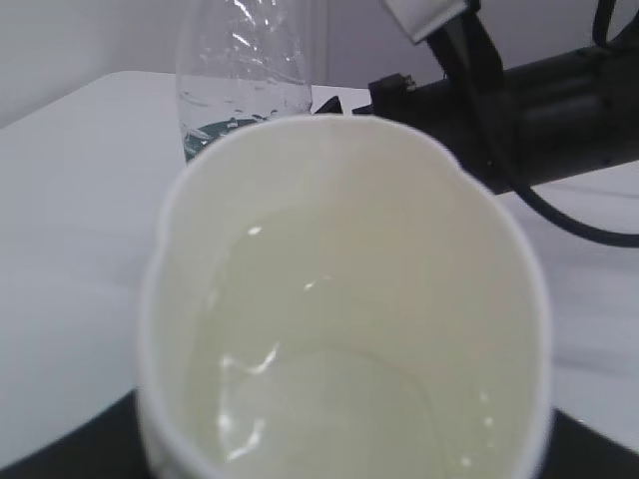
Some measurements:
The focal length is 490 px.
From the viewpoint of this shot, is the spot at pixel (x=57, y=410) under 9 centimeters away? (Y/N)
N

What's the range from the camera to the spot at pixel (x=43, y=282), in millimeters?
260

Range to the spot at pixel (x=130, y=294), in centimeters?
25.4

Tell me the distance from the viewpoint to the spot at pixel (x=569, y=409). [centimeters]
20.0

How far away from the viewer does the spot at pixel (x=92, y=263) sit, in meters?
0.275

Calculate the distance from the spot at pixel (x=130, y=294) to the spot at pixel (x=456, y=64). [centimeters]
19.0

